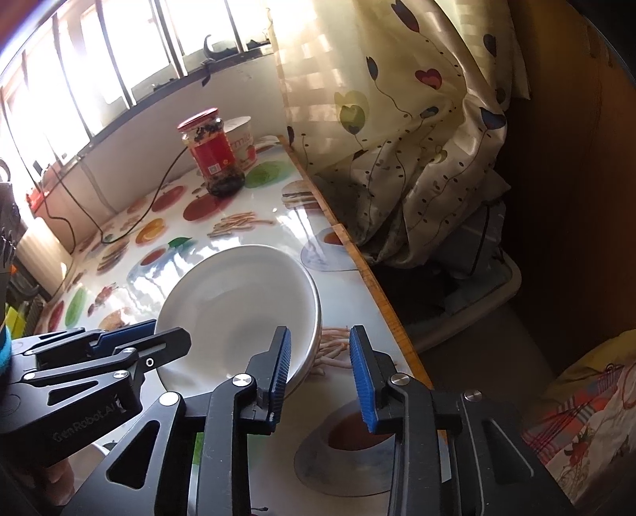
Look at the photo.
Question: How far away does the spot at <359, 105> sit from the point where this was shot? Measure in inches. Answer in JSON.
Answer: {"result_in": 11.9}

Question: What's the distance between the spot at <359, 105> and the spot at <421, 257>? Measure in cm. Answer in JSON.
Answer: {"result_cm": 28.3}

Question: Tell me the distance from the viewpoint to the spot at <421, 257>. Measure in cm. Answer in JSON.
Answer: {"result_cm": 41.9}

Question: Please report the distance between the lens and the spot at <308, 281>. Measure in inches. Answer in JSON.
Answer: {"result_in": 5.2}

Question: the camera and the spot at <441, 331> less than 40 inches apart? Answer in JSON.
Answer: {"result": true}

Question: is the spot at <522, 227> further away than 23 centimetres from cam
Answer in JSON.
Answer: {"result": true}

